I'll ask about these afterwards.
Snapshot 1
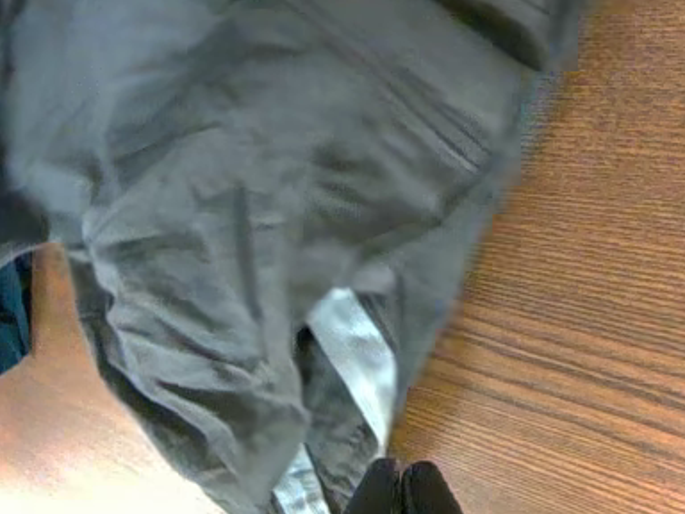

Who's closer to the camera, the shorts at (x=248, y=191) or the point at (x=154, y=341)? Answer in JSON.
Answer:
{"result": "shorts at (x=248, y=191)"}
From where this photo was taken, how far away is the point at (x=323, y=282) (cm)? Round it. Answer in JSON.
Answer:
{"result_cm": 27}
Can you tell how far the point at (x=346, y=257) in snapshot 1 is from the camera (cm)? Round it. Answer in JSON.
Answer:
{"result_cm": 26}
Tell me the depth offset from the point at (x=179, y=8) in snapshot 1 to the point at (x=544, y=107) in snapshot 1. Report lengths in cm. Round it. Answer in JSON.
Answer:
{"result_cm": -9}
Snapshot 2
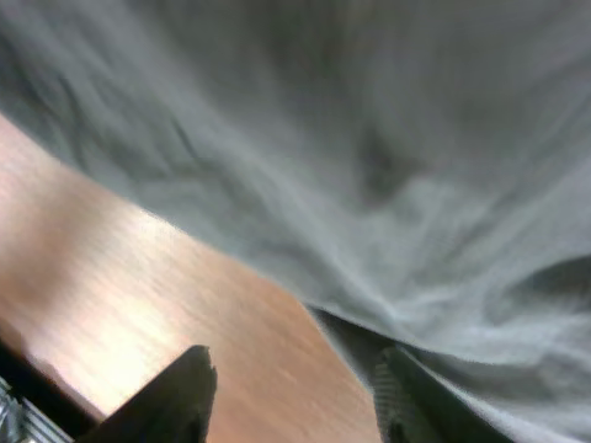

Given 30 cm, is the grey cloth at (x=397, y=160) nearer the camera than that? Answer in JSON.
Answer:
{"result": true}
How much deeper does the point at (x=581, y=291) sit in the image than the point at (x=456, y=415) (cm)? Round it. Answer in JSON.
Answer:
{"result_cm": 6}
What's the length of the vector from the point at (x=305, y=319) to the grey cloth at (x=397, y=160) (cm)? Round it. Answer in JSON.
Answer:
{"result_cm": 9}
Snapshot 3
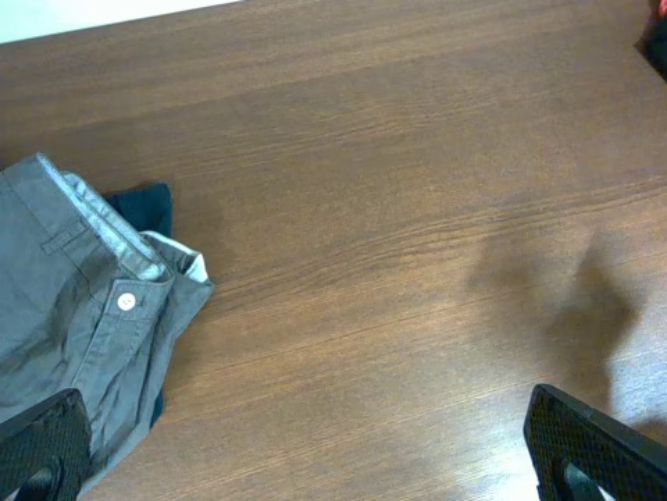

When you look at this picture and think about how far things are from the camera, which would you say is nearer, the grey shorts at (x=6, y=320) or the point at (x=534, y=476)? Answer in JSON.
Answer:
{"result": "grey shorts at (x=6, y=320)"}
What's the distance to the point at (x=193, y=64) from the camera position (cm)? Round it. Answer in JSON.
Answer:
{"result_cm": 59}
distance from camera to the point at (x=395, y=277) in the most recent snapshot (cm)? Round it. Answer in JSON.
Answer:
{"result_cm": 54}
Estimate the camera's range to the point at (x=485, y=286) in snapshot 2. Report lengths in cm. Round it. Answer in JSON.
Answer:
{"result_cm": 14}
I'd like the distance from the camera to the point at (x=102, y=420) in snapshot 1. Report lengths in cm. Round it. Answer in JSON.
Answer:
{"result_cm": 45}
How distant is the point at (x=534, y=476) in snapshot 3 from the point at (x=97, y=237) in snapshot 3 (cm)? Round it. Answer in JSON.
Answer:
{"result_cm": 52}
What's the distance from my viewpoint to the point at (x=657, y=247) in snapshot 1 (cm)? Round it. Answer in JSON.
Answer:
{"result_cm": 19}
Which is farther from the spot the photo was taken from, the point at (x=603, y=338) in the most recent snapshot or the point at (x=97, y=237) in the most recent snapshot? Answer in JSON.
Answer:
{"result": "point at (x=603, y=338) in the most recent snapshot"}
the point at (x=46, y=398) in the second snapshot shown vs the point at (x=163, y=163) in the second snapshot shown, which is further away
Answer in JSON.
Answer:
{"result": "point at (x=46, y=398) in the second snapshot shown"}
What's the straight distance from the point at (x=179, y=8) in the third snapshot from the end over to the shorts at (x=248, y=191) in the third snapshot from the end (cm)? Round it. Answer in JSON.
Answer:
{"result_cm": 10}
